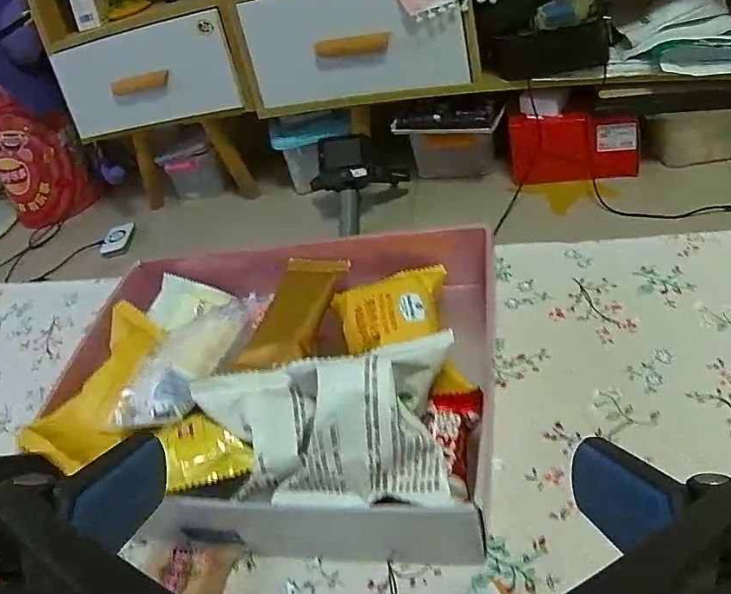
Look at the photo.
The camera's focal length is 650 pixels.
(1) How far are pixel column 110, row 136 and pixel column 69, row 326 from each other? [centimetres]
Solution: The straight-line distance between pixel column 110, row 136 and pixel column 69, row 326 is 80.5 centimetres.
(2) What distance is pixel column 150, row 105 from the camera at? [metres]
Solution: The estimated depth of pixel column 150, row 105 from the camera is 1.110 metres.
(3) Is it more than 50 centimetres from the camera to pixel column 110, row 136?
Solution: Yes.
